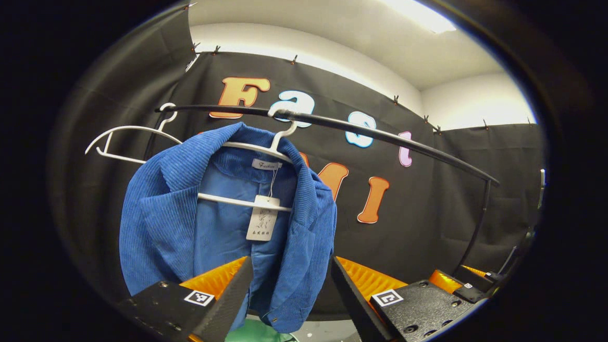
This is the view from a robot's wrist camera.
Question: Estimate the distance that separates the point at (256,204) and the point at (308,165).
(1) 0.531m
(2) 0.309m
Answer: 1

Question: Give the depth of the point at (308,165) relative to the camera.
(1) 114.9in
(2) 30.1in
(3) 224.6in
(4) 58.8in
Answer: 2

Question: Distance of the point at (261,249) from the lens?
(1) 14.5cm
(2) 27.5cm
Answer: 2

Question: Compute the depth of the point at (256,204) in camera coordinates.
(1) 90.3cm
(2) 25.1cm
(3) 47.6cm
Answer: 2

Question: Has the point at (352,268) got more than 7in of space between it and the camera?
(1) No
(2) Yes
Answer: 1

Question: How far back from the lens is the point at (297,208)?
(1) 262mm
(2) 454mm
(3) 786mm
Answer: 1

